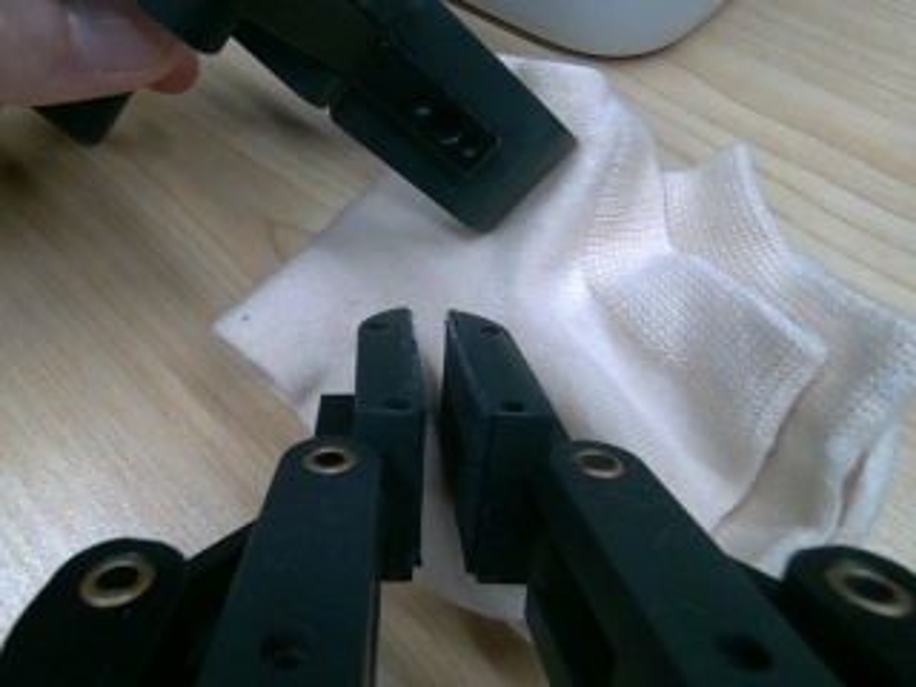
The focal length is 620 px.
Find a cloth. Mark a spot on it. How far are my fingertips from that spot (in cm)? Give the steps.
Where the fingertips would meet: at (426, 379), depth ≈ 11.2 cm
Cloth: at (717, 362), depth ≈ 9.0 cm
Forward = object depth − fingertip depth = 9.0 − 11.2 = -2.2 cm
Right of the fingertips ≈ 4.0 cm
Down from the fingertips ≈ -0.4 cm
Total distance = √(forward² + right² + down²) = √((-2.2)² + 4.0² + (-0.4)²) = 4.6 cm
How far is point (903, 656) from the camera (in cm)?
4.8
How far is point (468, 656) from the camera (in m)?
0.095
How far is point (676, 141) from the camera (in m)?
0.152
